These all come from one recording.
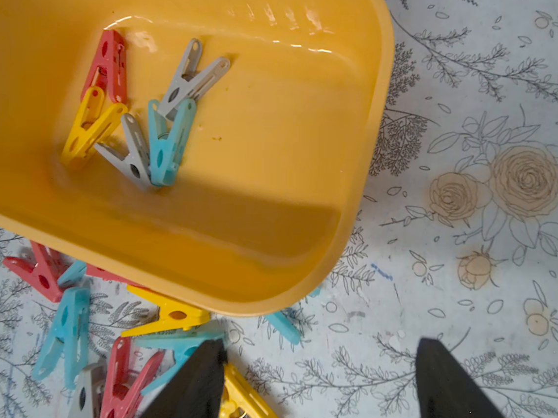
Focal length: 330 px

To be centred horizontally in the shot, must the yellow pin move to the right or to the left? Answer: right
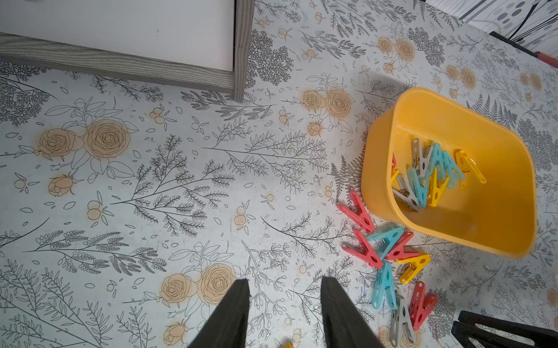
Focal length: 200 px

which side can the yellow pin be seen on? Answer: right
